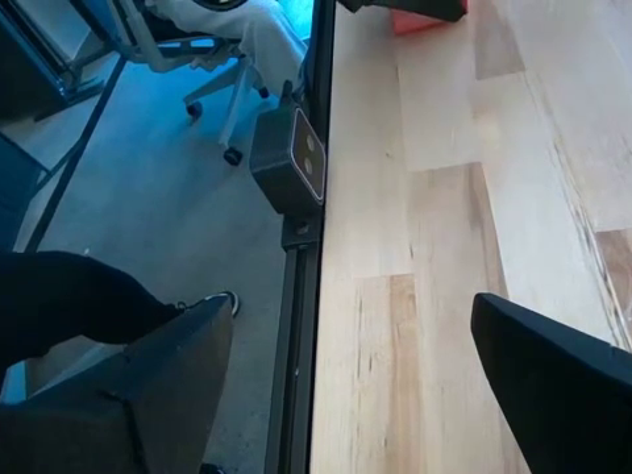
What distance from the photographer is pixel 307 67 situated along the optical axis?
354mm

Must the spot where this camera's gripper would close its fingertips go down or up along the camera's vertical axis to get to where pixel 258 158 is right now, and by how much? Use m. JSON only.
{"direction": "up", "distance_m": 0.061}

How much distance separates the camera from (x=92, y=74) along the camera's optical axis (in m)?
2.503

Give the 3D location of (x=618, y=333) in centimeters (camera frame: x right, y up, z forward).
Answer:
(12.8, -4.1, 17.7)

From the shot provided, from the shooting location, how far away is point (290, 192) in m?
0.240

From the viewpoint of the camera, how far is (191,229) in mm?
1510

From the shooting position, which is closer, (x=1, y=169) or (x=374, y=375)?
(x=374, y=375)

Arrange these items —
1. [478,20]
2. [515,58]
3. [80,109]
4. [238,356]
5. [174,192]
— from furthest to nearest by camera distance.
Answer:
[80,109], [174,192], [238,356], [478,20], [515,58]

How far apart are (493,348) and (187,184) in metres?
1.663

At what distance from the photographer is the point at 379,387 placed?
197 mm

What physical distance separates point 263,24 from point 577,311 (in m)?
1.098

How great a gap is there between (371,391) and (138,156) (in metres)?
1.902

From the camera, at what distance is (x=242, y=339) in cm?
120.4

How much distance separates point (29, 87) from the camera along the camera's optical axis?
231.3 cm

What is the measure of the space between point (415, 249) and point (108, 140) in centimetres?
213.3

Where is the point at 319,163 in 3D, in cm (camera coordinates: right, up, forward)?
(0.2, 4.4, 26.0)

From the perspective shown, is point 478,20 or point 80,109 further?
point 80,109

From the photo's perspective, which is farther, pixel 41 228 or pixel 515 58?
pixel 41 228

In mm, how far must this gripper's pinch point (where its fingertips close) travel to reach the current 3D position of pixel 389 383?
103

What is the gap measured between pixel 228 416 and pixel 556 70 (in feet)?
3.520

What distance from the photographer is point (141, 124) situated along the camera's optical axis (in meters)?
2.005

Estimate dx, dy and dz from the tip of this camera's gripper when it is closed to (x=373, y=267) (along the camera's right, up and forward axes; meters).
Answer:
(0.019, 0.002, 0.123)

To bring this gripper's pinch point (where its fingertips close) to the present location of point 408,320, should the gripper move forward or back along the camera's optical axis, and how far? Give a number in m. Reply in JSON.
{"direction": "forward", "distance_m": 0.101}

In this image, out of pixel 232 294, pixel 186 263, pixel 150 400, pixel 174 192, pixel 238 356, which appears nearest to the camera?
pixel 150 400

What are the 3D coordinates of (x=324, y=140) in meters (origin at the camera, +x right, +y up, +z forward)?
(0.006, 0.068, 0.300)

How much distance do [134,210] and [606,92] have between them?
1681 mm

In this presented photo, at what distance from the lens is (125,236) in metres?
1.612
